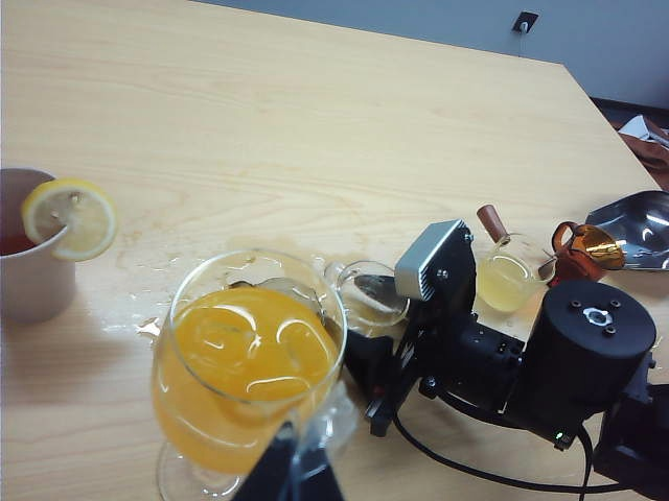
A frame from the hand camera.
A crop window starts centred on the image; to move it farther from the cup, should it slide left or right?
Left.
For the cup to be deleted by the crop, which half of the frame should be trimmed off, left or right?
Right.
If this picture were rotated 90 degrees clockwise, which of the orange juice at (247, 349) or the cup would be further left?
The orange juice.
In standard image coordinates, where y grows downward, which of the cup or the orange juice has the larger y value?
The orange juice.
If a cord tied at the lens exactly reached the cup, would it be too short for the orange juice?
No.
